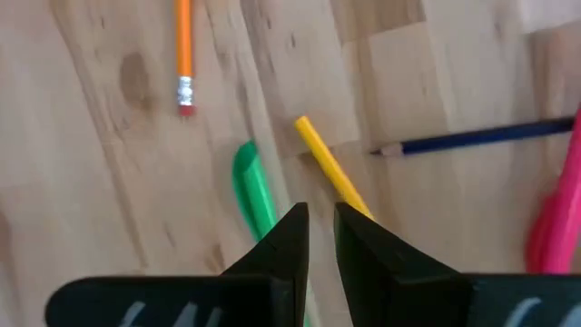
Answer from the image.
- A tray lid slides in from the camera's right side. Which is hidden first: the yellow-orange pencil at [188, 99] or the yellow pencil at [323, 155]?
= the yellow pencil
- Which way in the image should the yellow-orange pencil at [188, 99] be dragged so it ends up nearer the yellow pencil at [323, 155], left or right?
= right
